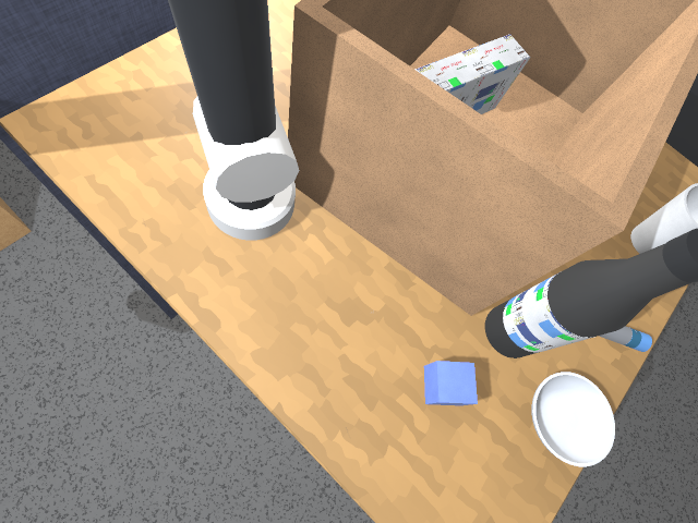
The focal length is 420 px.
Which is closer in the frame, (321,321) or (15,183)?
(321,321)

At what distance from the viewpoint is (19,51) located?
1.385 ft

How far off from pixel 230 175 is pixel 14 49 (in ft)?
0.944

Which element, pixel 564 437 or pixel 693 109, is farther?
pixel 693 109

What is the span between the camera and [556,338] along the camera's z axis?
366 millimetres

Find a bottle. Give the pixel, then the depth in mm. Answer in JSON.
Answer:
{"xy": [590, 299], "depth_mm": 317}

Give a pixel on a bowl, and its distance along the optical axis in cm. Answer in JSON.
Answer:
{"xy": [573, 418], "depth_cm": 43.6}

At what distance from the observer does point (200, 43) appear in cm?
24.0

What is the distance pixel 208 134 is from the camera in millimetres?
342

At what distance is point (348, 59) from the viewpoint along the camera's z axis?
0.292 m

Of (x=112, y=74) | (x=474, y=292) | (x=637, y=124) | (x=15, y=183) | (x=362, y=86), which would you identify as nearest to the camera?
(x=362, y=86)

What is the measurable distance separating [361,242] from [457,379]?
17.7 centimetres

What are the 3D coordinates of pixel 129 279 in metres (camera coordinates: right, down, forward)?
(-0.674, 0.055, 1.290)

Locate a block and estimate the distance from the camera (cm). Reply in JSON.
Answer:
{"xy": [449, 384], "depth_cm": 39.4}

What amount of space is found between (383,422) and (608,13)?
1.751ft

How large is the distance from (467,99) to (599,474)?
1343 mm

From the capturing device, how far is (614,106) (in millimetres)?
450

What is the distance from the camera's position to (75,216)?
0.649 m

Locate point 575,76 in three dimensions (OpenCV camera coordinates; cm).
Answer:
(30.8, -25.2, 57.2)

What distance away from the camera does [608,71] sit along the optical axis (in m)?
0.543
